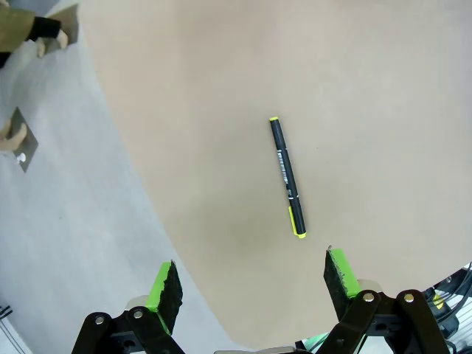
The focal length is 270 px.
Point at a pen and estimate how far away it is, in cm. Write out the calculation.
Position in the image: (287, 178)
Endpoints: (275, 116), (301, 238)
Size in pixels = √((301 - 275)² + (238 - 116)²) = 125 px
True size ≈ 13.3 cm
Depth = focal length × true size / size in pixels = 270 × 13.3 / 125 = 28.7 cm
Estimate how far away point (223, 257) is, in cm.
31.2
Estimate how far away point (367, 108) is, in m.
0.252
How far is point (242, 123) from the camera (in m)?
0.279
